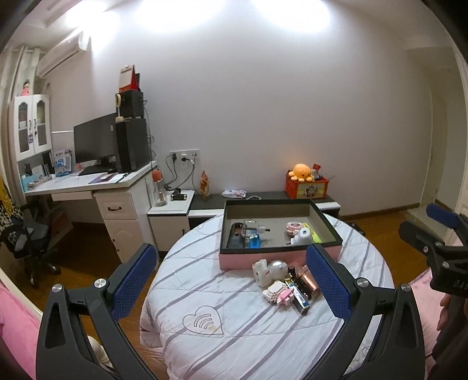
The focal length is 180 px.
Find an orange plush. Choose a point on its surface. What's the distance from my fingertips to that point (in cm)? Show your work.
Where the fingertips would meet: pixel (229, 239), depth ~ 13.1 cm
Orange plush: pixel (301, 172), depth ~ 128.5 cm
Ahead = object depth - fingertip depth = 128.5 - 13.1 = 115.4 cm
Right of the fingertips ~ 54.2 cm
Down from the fingertips ~ -18.6 cm
Total distance = sqrt(ahead**2 + right**2 + down**2) = sqrt(115.4**2 + 54.2**2 + (-18.6)**2) = 128.8 cm
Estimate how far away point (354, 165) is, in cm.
147.4
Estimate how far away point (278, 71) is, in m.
1.17
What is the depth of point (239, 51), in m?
1.09
